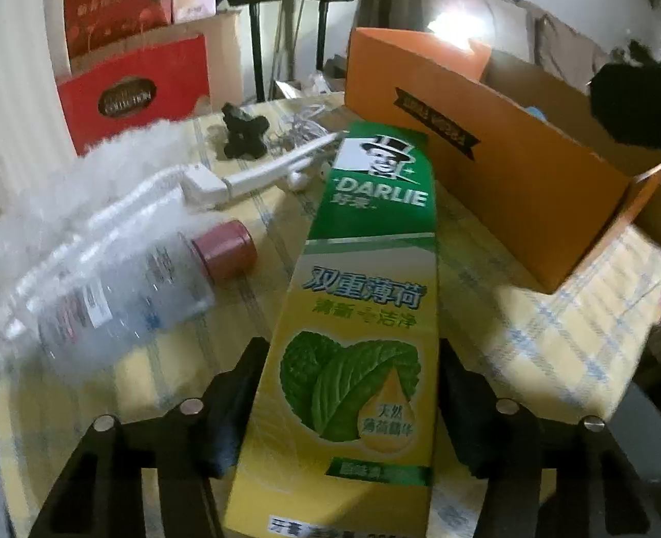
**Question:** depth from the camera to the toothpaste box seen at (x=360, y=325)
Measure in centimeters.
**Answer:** 10.3 cm

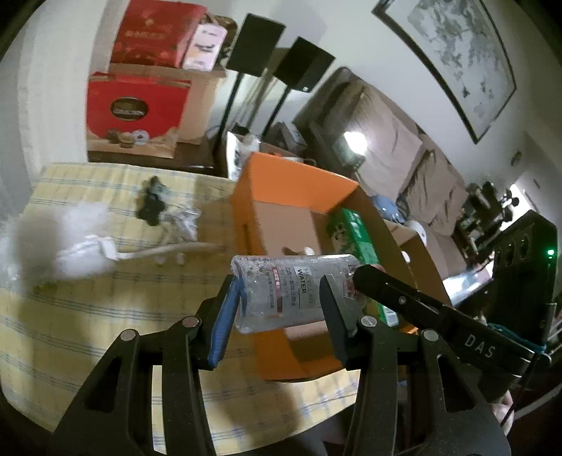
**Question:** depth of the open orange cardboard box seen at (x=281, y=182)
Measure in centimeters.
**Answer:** 36.1 cm

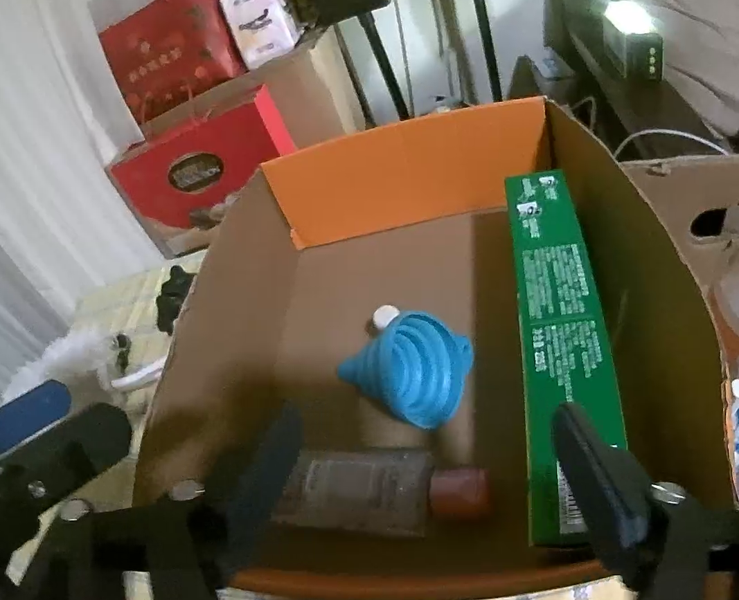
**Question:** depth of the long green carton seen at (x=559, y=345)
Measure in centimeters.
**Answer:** 18.0 cm

